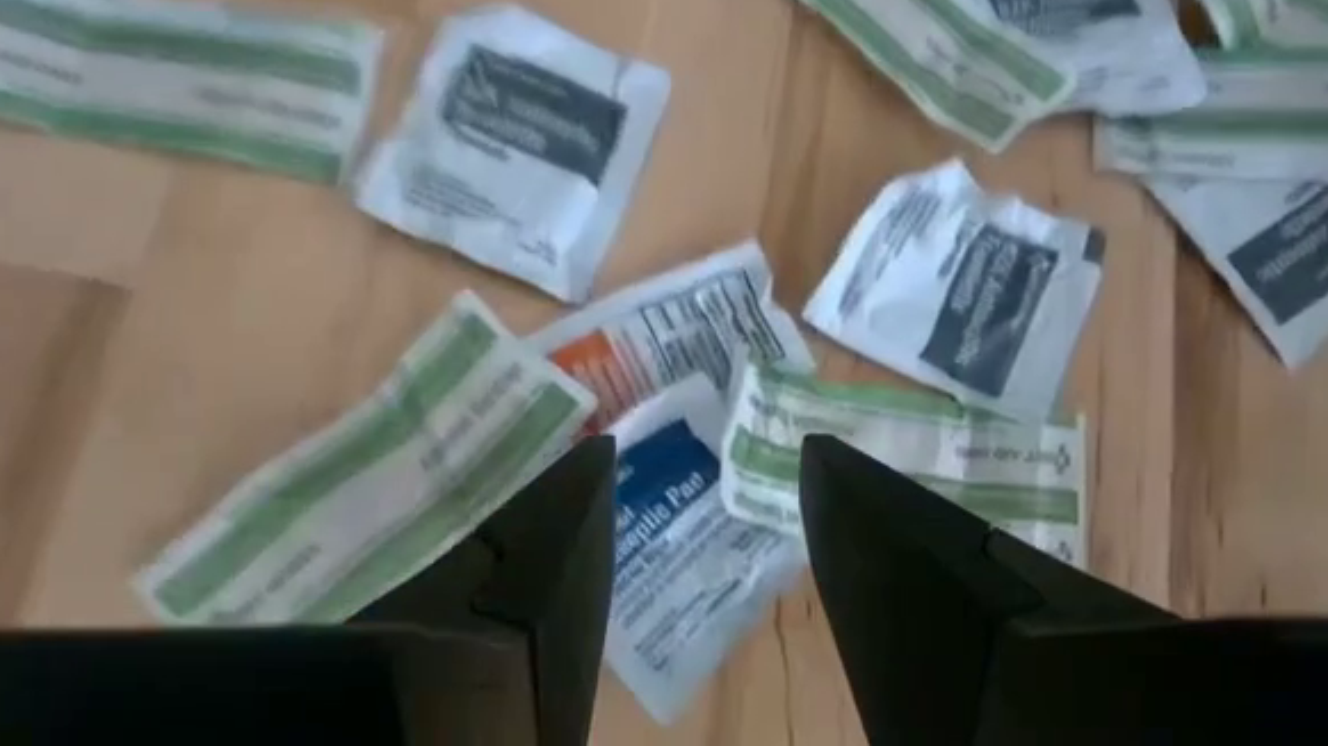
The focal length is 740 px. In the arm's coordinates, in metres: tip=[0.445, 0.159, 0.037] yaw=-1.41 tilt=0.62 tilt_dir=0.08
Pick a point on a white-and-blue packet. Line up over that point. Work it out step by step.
White-and-blue packet: pixel (669, 523)
Where the gripper would land: (692, 475)
Gap right in the image ≈ -0.004 m
Gap up in the image ≈ -0.010 m
Image right, in the arm's axes = (cos(yaw), sin(yaw)) = (cos(-1.41), sin(-1.41)) = (0.160, -0.987)
Image up, in the arm's axes = (-sin(yaw), cos(yaw)) = (0.987, 0.160)
Move = gap right × image right + gap up × image up = -0.004 × (0.160, -0.987) + (-0.010) × (0.987, 0.160) = (-0.011, 0.002) m
New position = tip + move = (0.445, 0.159) + (-0.011, 0.002) = (0.434, 0.161) m
Length of the move = √((-0.011)² + 0.002²) = 0.011 m
Lined up before moving (within 0.02 m)? 0.011 < 0.02, so yes
